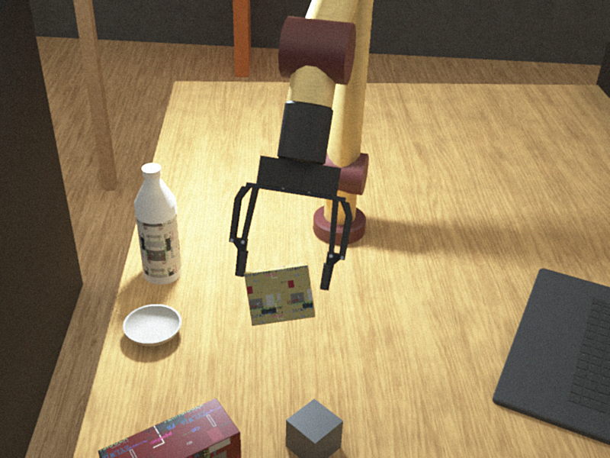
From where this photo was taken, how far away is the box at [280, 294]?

96.2 cm

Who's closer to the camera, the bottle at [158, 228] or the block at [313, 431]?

the block

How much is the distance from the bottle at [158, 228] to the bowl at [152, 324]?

16.0 cm

